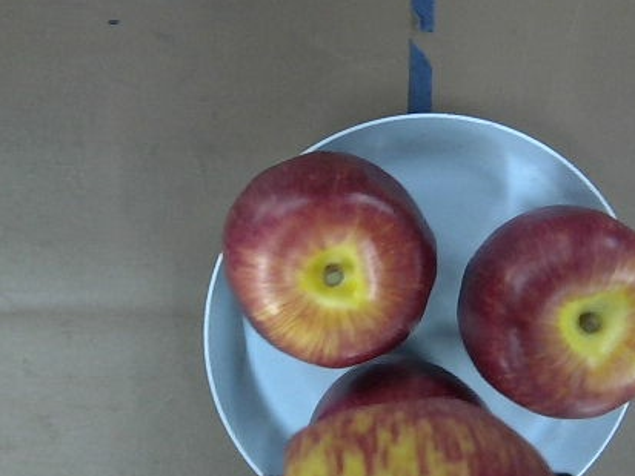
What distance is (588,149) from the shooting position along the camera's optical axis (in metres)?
0.298

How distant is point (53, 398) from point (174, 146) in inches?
4.89

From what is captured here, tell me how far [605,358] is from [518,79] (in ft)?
0.403

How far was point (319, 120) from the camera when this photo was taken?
0.983 feet

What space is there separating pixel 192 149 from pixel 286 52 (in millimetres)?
56

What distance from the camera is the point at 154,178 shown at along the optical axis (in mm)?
306

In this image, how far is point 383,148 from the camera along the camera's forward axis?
28.7 cm

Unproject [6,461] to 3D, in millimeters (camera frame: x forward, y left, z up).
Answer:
(325, 139, -100)

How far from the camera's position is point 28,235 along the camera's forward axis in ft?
1.020

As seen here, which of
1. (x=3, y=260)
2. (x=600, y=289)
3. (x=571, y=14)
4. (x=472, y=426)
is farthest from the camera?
(x=3, y=260)

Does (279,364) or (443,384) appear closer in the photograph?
(443,384)

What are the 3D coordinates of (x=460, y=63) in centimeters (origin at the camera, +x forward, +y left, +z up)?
(29.5, -5.9, 7.2)

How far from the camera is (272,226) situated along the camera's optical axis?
236 millimetres

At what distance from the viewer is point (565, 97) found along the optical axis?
0.968 ft

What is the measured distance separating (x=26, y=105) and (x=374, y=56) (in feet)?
0.476

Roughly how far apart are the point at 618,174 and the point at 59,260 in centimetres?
24.2

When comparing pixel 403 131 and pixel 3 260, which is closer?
pixel 403 131

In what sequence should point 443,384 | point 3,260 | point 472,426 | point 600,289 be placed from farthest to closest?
point 3,260 > point 443,384 > point 600,289 > point 472,426

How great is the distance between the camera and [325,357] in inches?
9.52

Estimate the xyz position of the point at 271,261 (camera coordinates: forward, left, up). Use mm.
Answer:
(237, 15, -8)

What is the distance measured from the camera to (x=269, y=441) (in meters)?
0.307

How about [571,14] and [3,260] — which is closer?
[571,14]

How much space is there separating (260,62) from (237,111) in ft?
0.073
